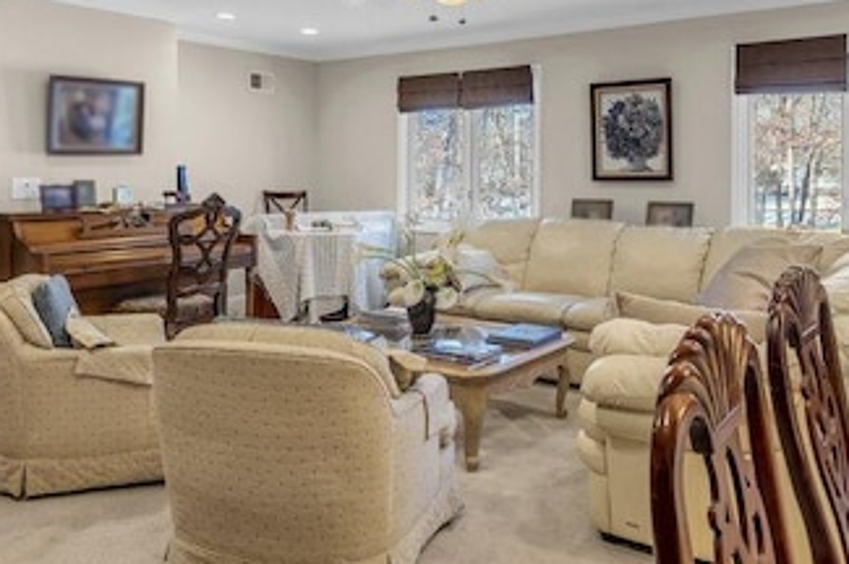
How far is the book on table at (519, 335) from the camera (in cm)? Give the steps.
Edge pixels: (485, 336), (562, 336)
Actual size ~ 38.2 cm
Apparent size = 562 - 485 = 77 px
Focal length ~ 810 px
Distance from the camera = focal length * actual size / apparent size = 810 * 38.2 / 77 = 401.8 cm
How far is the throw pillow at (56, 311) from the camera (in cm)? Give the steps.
Edge pixels: (45, 277), (71, 347)
Actual size ~ 31.2 cm
Apparent size = sqrt((71 - 45)**2 + (347 - 277)**2) = 75 px
Distance from the camera = focal length * actual size / apparent size = 810 * 31.2 / 75 = 337.0 cm
